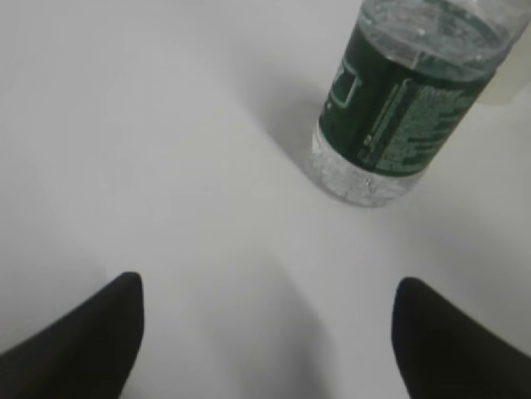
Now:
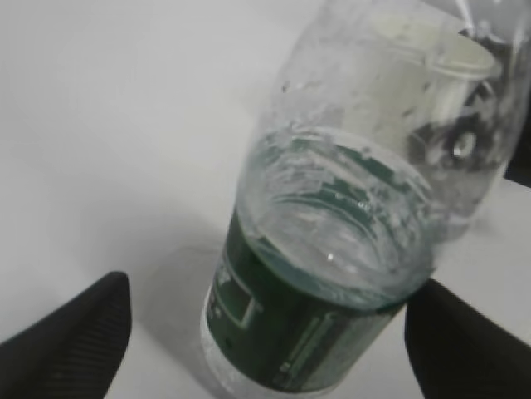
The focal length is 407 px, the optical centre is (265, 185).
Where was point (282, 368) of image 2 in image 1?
[365, 142]
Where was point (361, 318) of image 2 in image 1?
[426, 87]
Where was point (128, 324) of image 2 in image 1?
on the gripper
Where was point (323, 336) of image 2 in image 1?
[398, 105]
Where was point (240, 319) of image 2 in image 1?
[344, 101]
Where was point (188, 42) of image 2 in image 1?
out of view
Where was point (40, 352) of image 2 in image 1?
on the gripper
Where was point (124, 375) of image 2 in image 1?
[253, 154]
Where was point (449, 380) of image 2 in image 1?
on the gripper
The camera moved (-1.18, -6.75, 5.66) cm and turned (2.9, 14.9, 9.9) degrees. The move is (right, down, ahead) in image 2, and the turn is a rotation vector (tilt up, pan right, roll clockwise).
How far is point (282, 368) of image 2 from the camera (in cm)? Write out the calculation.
Same point in image 1: (365, 142)
Lens distortion: small
With the camera's turn undone = (365, 142) rotated by (-2.9, -14.9, -9.9) degrees = (251, 157)
Disparity in y = 157 − 368 = -211 px
Pixels from centre = 157 − 185 = -28 px
Depth = (focal length × move down − pixels from centre × move ahead) ÷ disparity = (407 × (-6.75) − (-28) × 5.66) ÷ (-211) = (-2747.25 − (-158.48)) ÷ (-211) = -2588.77 ÷ (-211) = 12.3 cm
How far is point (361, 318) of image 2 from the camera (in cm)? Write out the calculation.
Same point in image 1: (426, 87)
Lens distortion: small
With the camera's turn undone = (426, 87) rotated by (-2.9, -14.9, -9.9) degrees = (296, 98)
Disparity in y = 98 − 318 = -220 px
Pixels from centre = 98 − 185 = -87 px
Depth = (focal length × move down − pixels from centre × move ahead) ÷ disparity = (407 × (-6.75) − (-87) × 5.66) ÷ (-220) = (-2747.25 − (-492.42)) ÷ (-220) = -2254.83 ÷ (-220) = 10.2 cm
